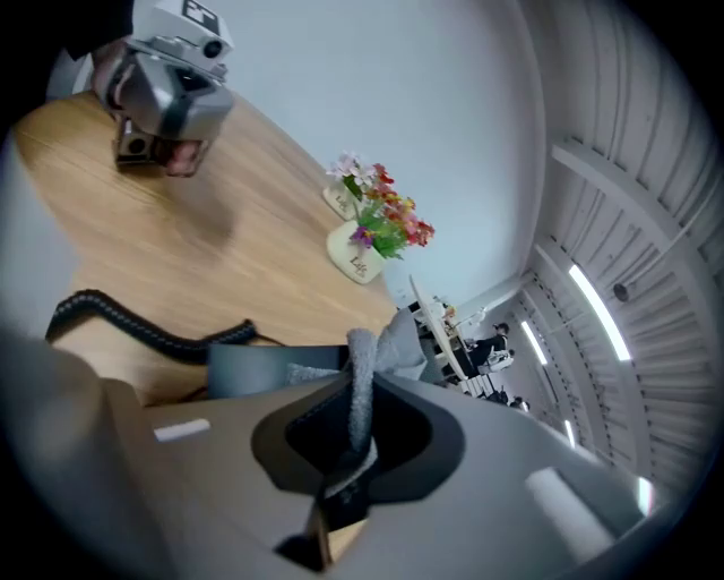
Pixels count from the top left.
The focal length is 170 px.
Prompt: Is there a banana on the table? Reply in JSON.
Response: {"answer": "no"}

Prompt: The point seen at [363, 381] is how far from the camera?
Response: ~94 mm

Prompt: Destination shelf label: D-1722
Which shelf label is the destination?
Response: The destination shelf label is D-1722.

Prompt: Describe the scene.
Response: A wooden table holds a black cord and colourful flowers in pale pots, with a grey device held over it at the upper left. Grey gripper parts fill the bottom of the view. In the background are people, a white wall and a ceiling with long bright lights.

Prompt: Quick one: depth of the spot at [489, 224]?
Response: ~1681 mm

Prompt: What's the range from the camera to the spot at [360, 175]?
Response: ~402 mm

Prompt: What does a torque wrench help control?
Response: It helps control how tightly a bolt or nut is fastened.

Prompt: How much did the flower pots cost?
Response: The photo doesn't show what the flower pots cost, so I can't tell.

